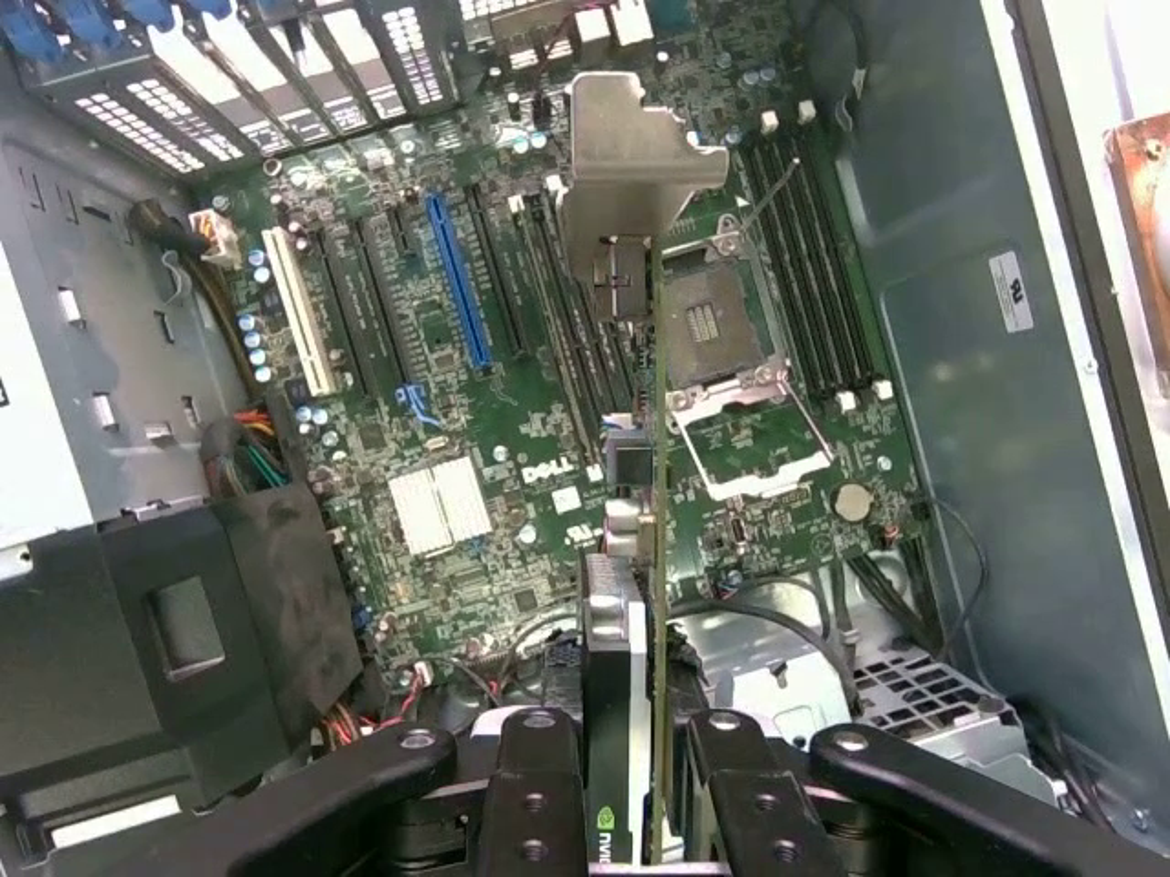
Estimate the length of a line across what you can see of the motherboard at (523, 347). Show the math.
Physical span ≈ 30.4 cm
Edges: (292, 414), (852, 252)
Span in the image = √((852 - 292)² + (414 - 252)²) = 583 px
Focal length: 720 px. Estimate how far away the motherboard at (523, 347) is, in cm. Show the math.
Distance = focal length × physical span / span in the image = 720 × 30.4 / 583 = 37.5 cm
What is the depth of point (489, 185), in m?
0.372
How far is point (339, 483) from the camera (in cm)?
37.5
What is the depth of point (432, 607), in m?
0.380
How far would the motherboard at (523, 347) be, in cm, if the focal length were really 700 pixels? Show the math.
Distance = focal length × physical span / span in the image = 700 × 30.4 / 583 = 36.5 cm
